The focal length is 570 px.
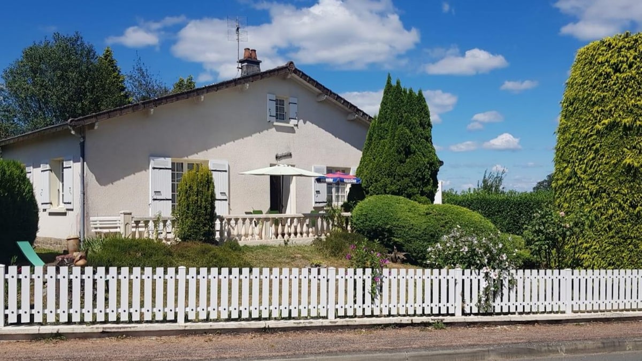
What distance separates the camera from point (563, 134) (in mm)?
11328

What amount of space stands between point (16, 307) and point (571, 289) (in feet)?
27.3

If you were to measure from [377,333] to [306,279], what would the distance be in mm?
1288

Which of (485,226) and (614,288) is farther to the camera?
(485,226)

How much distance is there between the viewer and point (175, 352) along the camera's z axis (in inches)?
275

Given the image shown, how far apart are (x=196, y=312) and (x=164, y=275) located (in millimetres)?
696

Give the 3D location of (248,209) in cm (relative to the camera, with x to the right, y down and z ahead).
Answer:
(-225, 90, 1759)

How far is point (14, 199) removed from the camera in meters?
12.1

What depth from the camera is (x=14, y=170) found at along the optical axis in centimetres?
1226

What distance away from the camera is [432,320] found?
862cm

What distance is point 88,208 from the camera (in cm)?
1461

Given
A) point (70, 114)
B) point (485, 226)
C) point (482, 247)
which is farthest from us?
point (70, 114)

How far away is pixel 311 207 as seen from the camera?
19203 millimetres

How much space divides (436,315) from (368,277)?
1.30 meters

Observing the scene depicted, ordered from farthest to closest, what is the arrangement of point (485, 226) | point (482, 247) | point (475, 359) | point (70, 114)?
point (70, 114) > point (485, 226) > point (482, 247) > point (475, 359)

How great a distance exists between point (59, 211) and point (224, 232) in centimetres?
494

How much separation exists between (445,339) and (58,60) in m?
25.0

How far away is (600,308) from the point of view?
371 inches

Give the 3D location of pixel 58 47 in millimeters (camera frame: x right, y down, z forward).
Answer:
(-12535, -6363, 27062)

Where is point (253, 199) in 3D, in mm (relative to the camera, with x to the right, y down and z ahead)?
(-2120, 603, 17750)

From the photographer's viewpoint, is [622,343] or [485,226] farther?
[485,226]

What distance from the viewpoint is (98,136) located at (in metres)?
14.7

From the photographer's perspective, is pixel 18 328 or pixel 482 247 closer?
pixel 18 328
